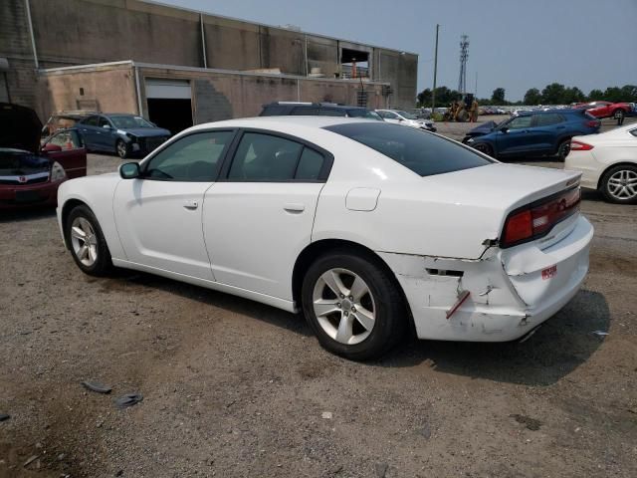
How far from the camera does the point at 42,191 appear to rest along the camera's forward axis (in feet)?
26.5

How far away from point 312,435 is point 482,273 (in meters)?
1.22

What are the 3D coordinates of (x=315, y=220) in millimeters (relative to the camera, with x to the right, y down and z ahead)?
(-22, -115, 3246)

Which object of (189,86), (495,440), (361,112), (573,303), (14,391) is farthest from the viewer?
(189,86)

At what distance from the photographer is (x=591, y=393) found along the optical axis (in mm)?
2881

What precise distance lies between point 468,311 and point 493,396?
51cm

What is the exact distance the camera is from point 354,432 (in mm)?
2611

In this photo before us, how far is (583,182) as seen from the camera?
28.1 ft

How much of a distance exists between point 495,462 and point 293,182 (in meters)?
2.02

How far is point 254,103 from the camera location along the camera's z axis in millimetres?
30656

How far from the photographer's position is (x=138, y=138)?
676 inches

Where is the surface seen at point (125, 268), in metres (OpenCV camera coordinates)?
(-1.85, 0.28, 4.97)

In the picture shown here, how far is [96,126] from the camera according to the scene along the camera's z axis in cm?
1836

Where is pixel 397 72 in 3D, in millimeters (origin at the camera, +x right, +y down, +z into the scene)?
(9017, -18999, 59031)

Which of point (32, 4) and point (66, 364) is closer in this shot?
point (66, 364)

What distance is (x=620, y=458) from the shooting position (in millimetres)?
2346

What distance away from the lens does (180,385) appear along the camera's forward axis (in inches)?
122

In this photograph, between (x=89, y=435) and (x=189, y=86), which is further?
(x=189, y=86)

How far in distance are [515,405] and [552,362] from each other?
1.93 ft

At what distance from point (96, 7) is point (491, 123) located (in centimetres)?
2737

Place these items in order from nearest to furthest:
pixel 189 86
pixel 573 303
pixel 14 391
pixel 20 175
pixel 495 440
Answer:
pixel 495 440 < pixel 14 391 < pixel 573 303 < pixel 20 175 < pixel 189 86

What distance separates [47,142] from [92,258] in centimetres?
661

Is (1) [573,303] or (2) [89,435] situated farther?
(1) [573,303]
